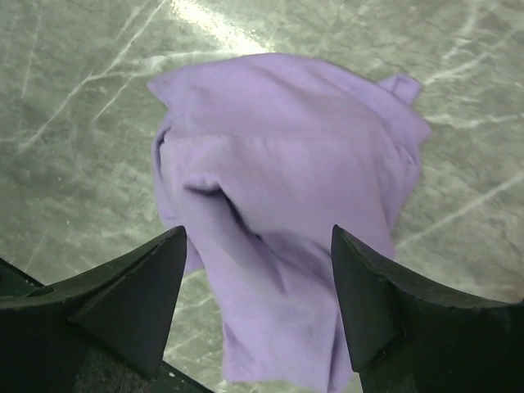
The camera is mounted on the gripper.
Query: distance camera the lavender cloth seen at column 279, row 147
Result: About 238 mm
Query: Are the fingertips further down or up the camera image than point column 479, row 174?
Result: Down
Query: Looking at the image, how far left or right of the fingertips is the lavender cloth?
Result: Right by 13 mm
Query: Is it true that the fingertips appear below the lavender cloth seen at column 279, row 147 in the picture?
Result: Yes
